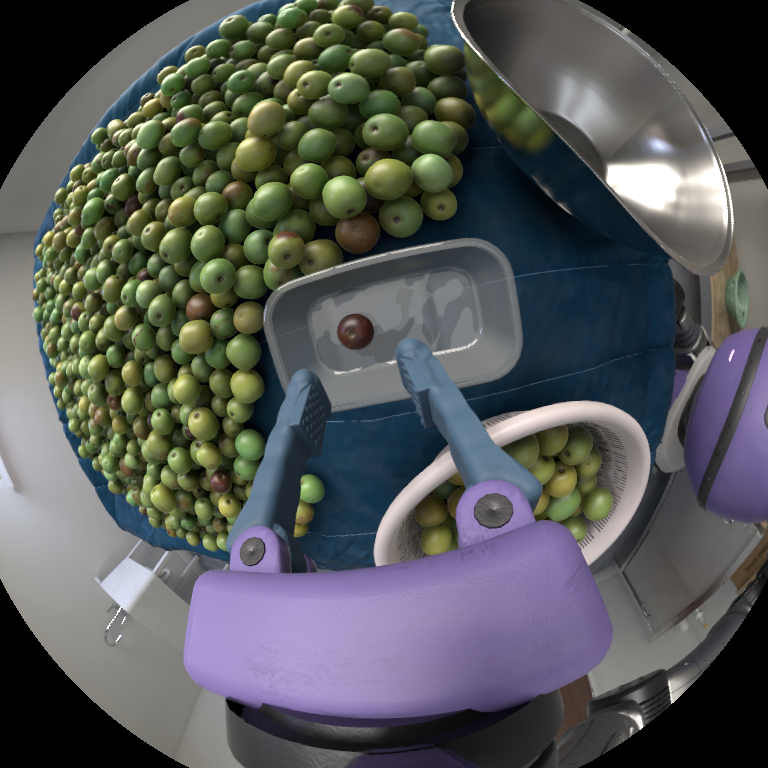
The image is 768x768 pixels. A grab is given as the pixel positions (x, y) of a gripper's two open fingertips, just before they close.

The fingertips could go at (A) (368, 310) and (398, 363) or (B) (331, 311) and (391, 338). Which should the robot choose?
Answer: B

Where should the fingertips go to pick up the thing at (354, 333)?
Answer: [[341, 303], [376, 353]]

